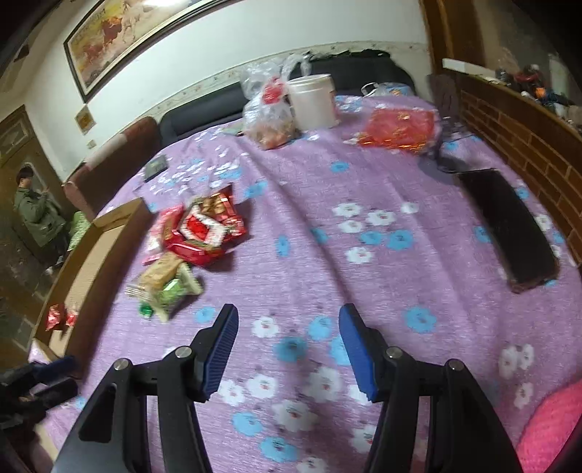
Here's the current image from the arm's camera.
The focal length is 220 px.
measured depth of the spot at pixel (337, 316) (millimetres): 152
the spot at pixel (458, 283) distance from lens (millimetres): 136
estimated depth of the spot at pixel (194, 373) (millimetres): 67
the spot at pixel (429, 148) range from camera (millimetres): 235
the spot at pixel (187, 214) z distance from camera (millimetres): 254
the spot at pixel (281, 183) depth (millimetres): 281
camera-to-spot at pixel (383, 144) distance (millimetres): 279
